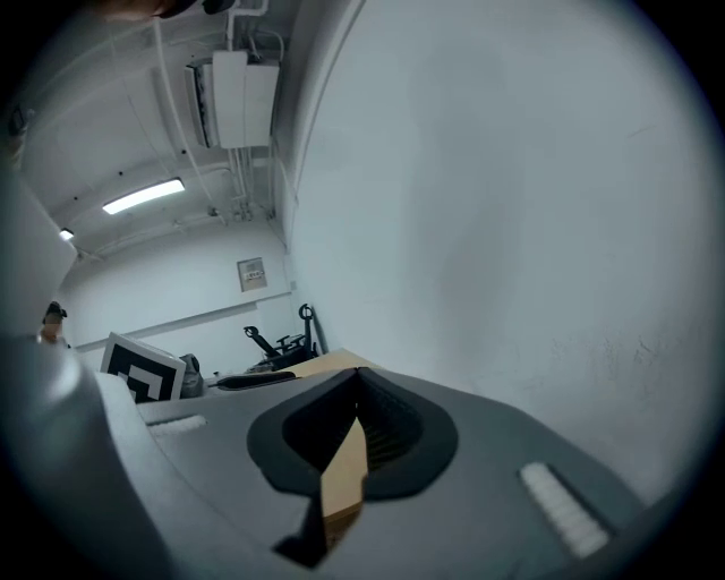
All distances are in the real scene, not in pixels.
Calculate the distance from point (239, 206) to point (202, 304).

165.7 centimetres

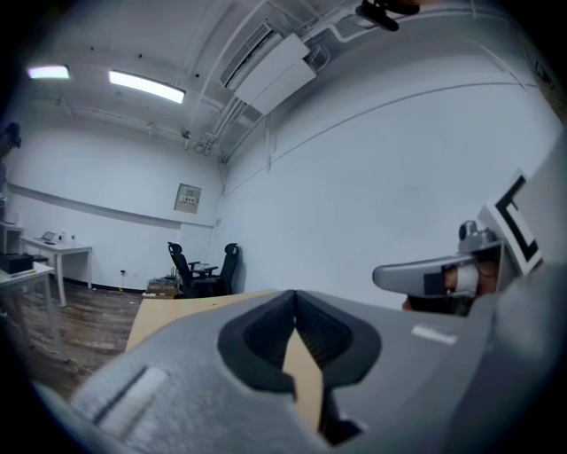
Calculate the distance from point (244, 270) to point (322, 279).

105.5 centimetres

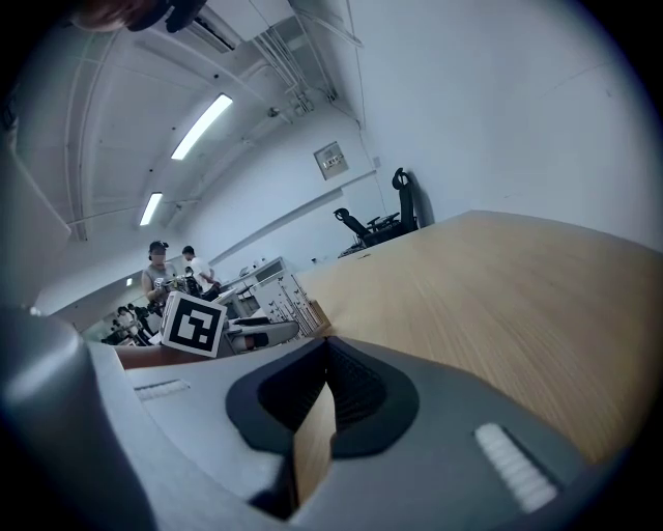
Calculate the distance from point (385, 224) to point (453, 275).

150.2 centimetres

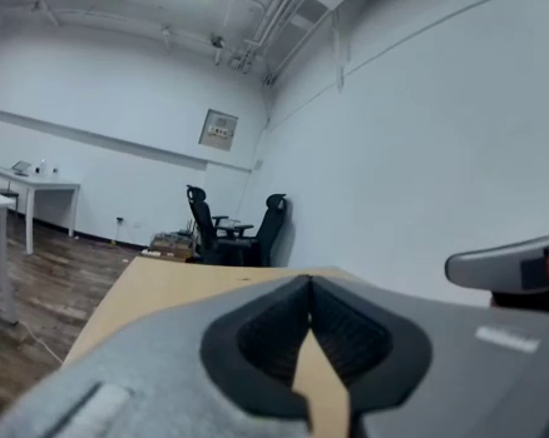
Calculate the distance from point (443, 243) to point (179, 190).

266.7 centimetres

